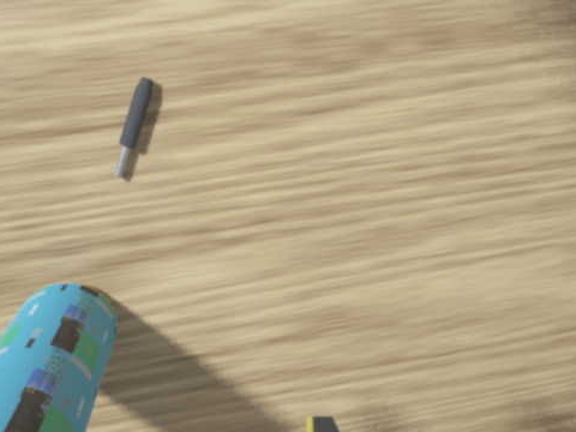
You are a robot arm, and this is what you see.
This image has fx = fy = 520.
1. Check whether the distance from the camera to the plug @ (x=133, y=121) is below 7.6 inches. Answer yes or no.
No
2. Kindly provide the distance between the plug @ (x=133, y=121) and pixel (x=413, y=393). Measure in inches.
10.1
3. how far is the can @ (x=41, y=366) from pixel (x=449, y=51) in real life
Measure in inches.
10.3
4. Guess how far pixel (x=449, y=51) is from the lens. Measure in inches.
11.8
5. Tell me the distance between the camera and the can @ (x=41, y=366). Measure in inches.
8.7
6. What's the range from the camera to pixel (x=24, y=235)? Measure in inches.
11.5
